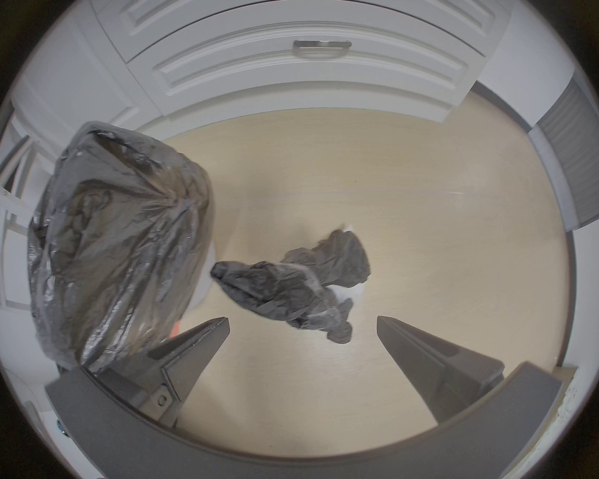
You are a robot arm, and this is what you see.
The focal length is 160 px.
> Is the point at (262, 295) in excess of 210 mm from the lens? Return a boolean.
false
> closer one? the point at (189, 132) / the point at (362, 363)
the point at (362, 363)
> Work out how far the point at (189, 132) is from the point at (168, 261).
approximately 455 mm
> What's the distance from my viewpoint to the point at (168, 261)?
approximately 110 mm
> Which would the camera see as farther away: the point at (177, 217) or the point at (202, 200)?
the point at (202, 200)
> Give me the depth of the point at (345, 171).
approximately 295 mm
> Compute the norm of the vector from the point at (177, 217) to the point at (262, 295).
approximately 95 mm
